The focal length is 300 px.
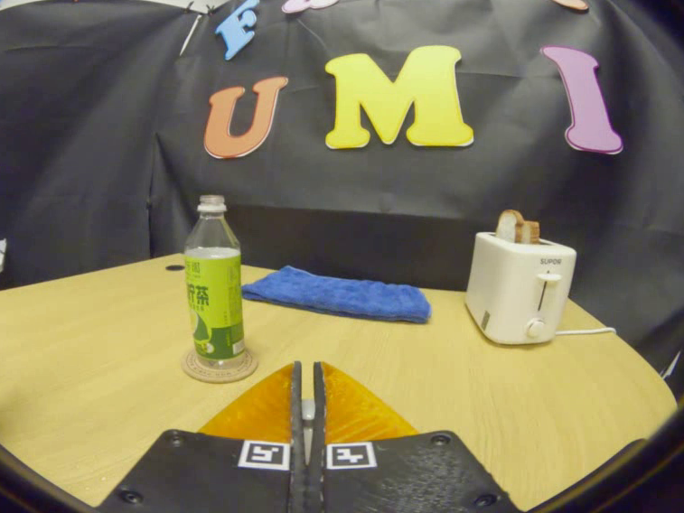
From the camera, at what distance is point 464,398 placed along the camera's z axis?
0.820ft

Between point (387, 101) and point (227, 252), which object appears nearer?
point (227, 252)

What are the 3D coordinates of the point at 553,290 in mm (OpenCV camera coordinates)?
(292, 57, 315)

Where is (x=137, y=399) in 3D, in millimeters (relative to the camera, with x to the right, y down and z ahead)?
(-192, 165, 195)

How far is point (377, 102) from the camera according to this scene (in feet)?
1.951

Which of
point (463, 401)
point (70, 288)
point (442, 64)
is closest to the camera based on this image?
point (463, 401)

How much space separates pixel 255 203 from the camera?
741mm

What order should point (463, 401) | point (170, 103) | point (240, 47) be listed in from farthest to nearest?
point (170, 103), point (240, 47), point (463, 401)

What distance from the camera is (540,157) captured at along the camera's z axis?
452 millimetres

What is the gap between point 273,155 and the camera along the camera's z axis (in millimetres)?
716

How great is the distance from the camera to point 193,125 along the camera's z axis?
2.736 feet

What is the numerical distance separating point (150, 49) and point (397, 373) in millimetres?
1615

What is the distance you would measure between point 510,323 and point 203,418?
0.387 meters

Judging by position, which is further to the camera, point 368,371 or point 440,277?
point 440,277

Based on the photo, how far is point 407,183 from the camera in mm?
591

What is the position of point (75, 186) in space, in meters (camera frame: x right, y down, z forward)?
(-0.975, -0.277, 0.686)

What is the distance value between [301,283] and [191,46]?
1.356 m

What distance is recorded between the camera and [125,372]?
0.754 ft

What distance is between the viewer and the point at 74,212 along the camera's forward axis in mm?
700

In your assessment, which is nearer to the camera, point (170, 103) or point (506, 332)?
point (506, 332)

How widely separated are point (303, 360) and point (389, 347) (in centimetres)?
12.0

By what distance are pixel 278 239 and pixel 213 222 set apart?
18.51 inches

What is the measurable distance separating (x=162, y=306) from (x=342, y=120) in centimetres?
61.6
